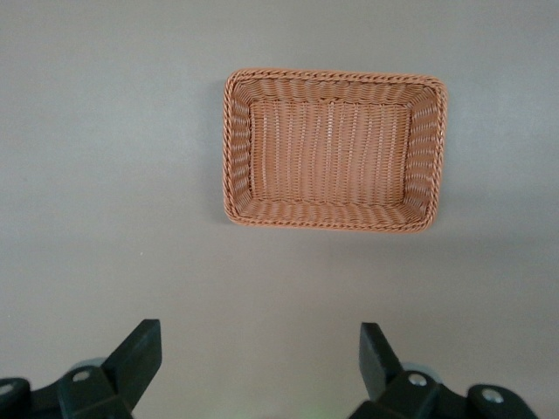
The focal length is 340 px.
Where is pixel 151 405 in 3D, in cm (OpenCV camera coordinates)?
(-26.5, 39.0, 68.1)

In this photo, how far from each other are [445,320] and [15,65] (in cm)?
89.9

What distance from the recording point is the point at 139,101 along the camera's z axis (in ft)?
1.92

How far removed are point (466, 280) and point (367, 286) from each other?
186mm

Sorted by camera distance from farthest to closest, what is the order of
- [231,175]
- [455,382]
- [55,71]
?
1. [455,382]
2. [55,71]
3. [231,175]

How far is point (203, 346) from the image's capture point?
65.8cm

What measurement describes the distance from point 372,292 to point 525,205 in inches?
12.39

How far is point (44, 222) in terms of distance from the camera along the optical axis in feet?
2.04

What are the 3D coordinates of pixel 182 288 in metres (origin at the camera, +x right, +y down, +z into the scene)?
(-0.188, 0.142, 0.639)

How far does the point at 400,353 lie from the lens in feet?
2.14

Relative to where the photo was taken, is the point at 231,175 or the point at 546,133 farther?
the point at 546,133

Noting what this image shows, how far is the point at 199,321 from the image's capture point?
2.131 ft

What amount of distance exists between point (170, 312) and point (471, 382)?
60.3cm

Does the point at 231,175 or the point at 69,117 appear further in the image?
the point at 69,117

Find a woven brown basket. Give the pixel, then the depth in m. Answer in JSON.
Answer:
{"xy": [334, 223], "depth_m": 0.560}

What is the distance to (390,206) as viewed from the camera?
0.60 m

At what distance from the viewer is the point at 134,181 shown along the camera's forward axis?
607 millimetres

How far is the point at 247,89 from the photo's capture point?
0.54 m
